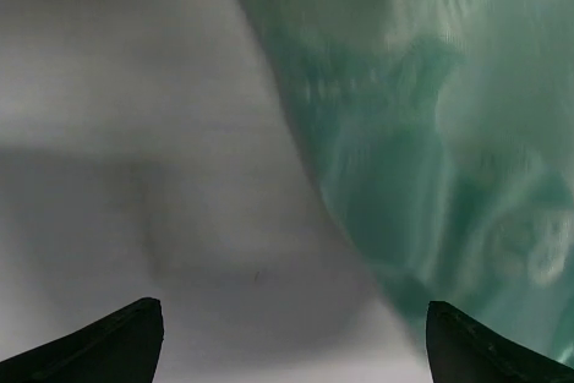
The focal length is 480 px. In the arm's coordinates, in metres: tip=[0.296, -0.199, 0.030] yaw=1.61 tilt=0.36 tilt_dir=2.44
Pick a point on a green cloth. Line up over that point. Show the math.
Green cloth: pixel (498, 116)
Spot straight below the gripper: (283, 284)
Offset right in the image ≈ 0.064 m
Offset up in the image ≈ 0.053 m
Image right, in the arm's axes = (cos(yaw), sin(yaw)) = (cos(1.61), sin(1.61)) = (-0.039, 0.999)
Image up, in the arm's axes = (-sin(yaw), cos(yaw)) = (-0.999, -0.039)
Move = offset right × image right + offset up × image up = 0.064 × (-0.039, 0.999) + 0.053 × (-0.999, -0.039) = (-0.055, 0.062) m
Goal = tip + move = (0.296, -0.199) + (-0.055, 0.062) = (0.241, -0.137) m
Distance to move = √((-0.055)² + 0.062²) = 0.083 m
Lined up before the move (within 0.02 m)? 0.083 ≥ 0.02, so no
